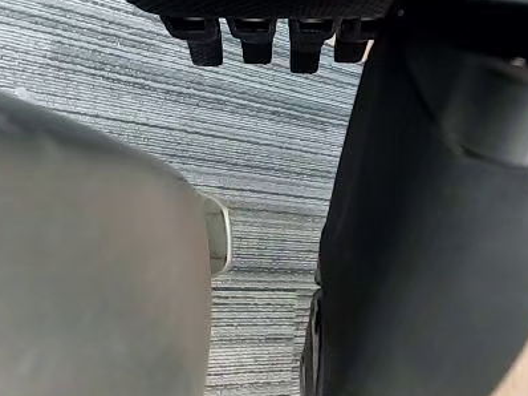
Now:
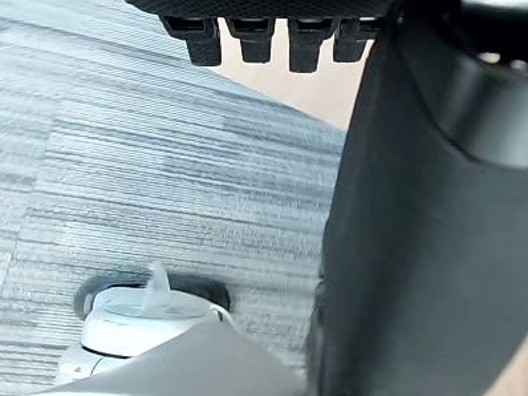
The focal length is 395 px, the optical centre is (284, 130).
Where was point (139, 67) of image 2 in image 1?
out of view
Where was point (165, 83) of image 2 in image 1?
out of view
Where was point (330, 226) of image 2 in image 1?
on the gripper
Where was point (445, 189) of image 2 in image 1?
on the gripper
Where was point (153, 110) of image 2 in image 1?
out of view
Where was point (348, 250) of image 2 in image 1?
on the gripper
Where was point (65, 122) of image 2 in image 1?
out of view
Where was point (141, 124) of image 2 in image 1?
out of view
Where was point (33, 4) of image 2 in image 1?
out of view
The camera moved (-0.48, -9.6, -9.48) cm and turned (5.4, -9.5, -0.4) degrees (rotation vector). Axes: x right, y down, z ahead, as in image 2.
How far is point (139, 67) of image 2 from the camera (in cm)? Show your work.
In image 1: out of view, so can't triangulate
Depth ≈ 61.2 cm
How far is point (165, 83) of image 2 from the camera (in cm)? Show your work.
In image 1: out of view, so can't triangulate
Depth ≈ 61.6 cm
